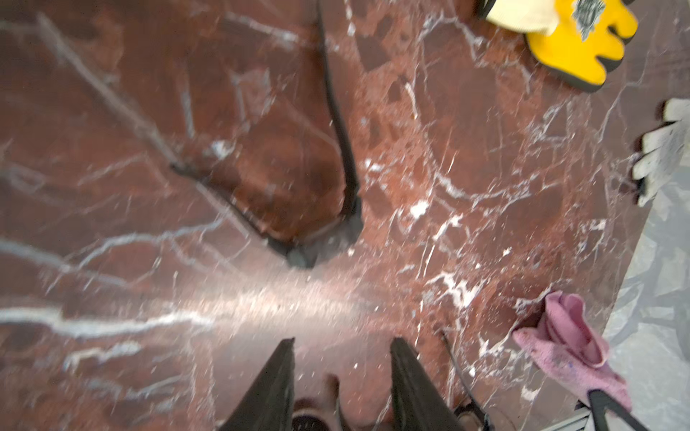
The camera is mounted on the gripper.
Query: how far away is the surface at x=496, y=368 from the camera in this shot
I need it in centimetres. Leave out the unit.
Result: 35.3
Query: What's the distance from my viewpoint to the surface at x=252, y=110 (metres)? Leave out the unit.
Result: 0.158
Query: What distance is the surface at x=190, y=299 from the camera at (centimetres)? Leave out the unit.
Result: 16.6
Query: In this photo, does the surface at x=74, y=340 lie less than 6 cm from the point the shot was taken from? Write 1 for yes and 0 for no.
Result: 0
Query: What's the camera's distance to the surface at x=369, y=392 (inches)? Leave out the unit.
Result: 10.0
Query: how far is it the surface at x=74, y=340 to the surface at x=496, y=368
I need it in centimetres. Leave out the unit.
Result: 45.9
